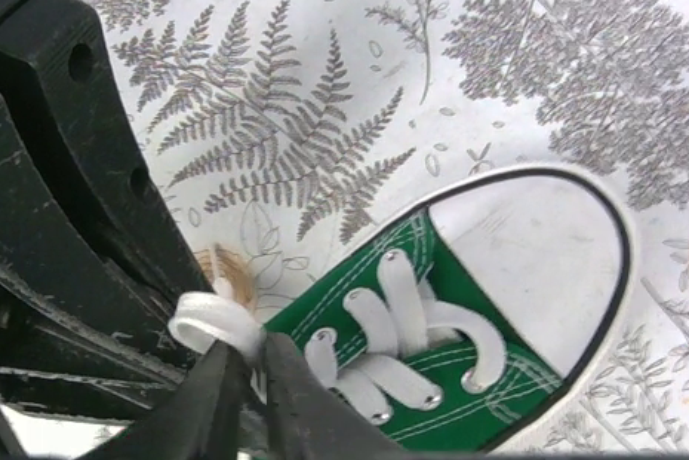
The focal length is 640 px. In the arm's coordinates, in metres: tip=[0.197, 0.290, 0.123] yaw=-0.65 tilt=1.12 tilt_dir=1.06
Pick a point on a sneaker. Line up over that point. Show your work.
Sneaker: pixel (451, 328)
Where the gripper would land: (251, 347)
Error right in the picture ≈ 0.045 m
Error up in the picture ≈ 0.010 m
Picture right, in the arm's axes = (cos(yaw), sin(yaw)) = (cos(-0.65), sin(-0.65)) = (0.796, -0.605)
Picture up, in the arm's axes = (-sin(yaw), cos(yaw)) = (0.605, 0.796)
Move = error right · picture right + error up · picture up = 0.045 · (0.796, -0.605) + 0.010 · (0.605, 0.796) = (0.042, -0.019) m
Target = tip + move = (0.197, 0.290) + (0.042, -0.019) = (0.239, 0.271) m
Length of the move = √(0.042² + (-0.019)²) = 0.046 m
Lined up to begin with (within 0.02 m)? 0.046 ≥ 0.02, so no
